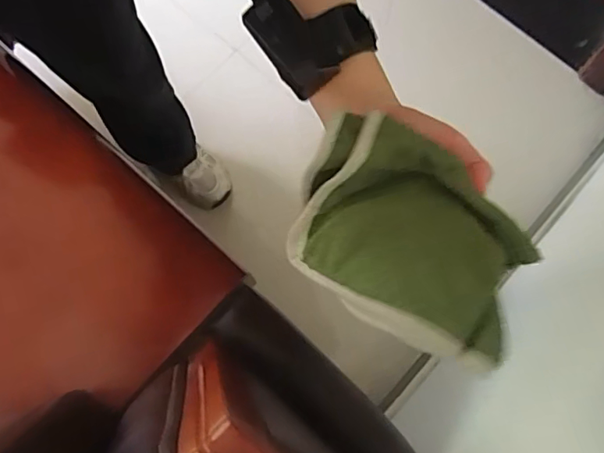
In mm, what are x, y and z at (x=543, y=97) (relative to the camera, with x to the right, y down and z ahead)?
(593, -317, 1274)

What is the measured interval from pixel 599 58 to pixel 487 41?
10.18 inches

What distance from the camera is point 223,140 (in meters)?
1.397

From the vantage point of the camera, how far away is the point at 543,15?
1.291 m

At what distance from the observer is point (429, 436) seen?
92.7 cm

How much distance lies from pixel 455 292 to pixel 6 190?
1.960 feet

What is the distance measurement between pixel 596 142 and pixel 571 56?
218mm

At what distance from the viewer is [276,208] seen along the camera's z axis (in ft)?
4.749

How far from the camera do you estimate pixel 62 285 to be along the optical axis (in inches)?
25.11

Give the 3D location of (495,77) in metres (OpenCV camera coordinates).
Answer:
(0.487, -0.374, 1.304)

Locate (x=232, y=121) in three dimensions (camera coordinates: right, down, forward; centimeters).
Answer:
(-18.9, -28.4, 140.3)

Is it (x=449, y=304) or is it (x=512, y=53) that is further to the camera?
(x=512, y=53)

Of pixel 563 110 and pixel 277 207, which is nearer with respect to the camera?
pixel 563 110

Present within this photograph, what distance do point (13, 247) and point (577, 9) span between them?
1308 mm

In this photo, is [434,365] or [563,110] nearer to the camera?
[434,365]

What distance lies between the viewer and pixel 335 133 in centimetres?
29.8

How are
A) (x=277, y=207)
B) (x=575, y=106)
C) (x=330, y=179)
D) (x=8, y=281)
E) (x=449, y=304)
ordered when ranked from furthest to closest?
1. (x=277, y=207)
2. (x=575, y=106)
3. (x=8, y=281)
4. (x=330, y=179)
5. (x=449, y=304)

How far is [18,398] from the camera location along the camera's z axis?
565 mm

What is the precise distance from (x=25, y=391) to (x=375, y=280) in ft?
1.529

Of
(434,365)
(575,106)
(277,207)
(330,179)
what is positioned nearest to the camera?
(330,179)

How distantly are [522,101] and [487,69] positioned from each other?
0.119 metres

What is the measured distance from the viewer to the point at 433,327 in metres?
0.268

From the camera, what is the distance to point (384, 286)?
0.958ft
